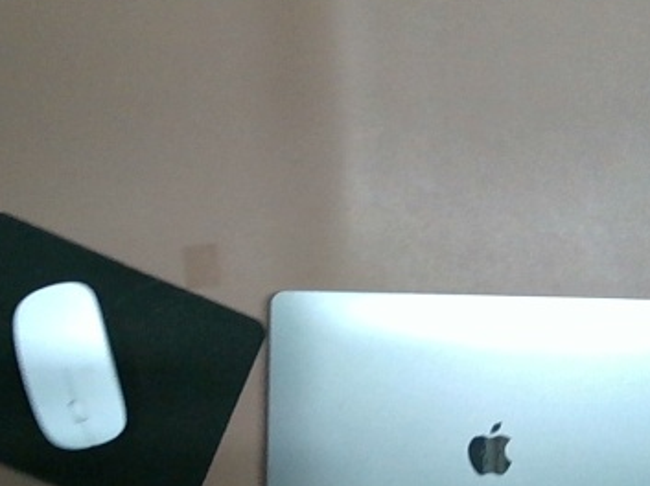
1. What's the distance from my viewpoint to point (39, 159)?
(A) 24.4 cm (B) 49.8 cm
(B)
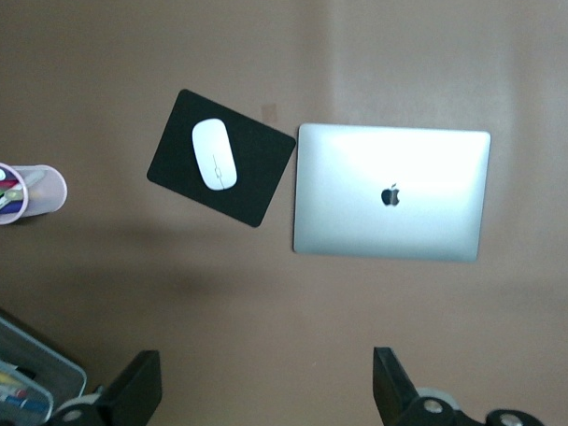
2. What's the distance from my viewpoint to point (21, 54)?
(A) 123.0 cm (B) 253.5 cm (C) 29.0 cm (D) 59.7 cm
(D)
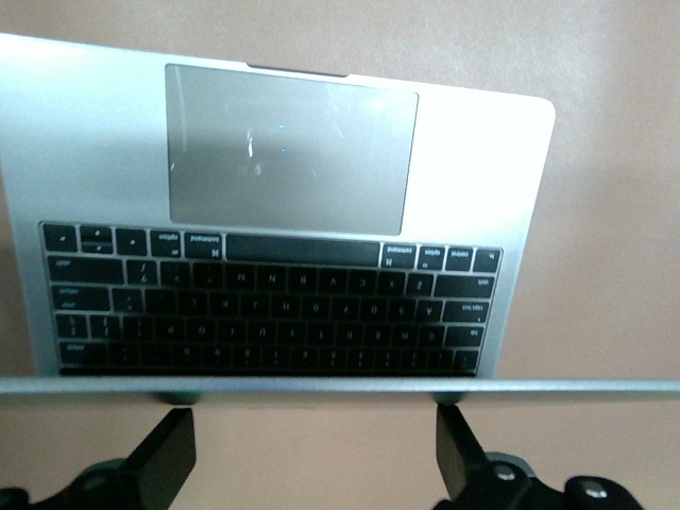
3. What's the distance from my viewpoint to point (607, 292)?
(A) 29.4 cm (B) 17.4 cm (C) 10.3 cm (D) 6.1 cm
(A)
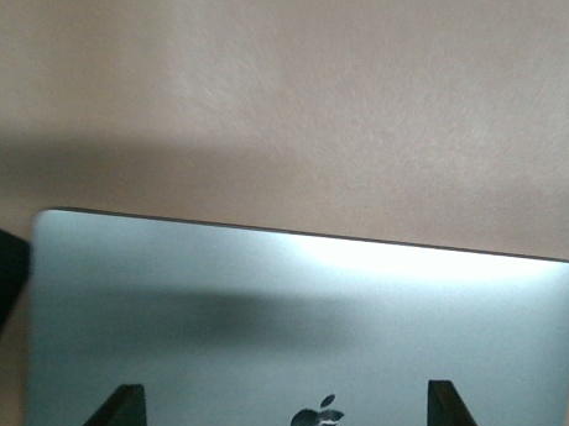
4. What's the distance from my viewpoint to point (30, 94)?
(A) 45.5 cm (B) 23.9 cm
(B)
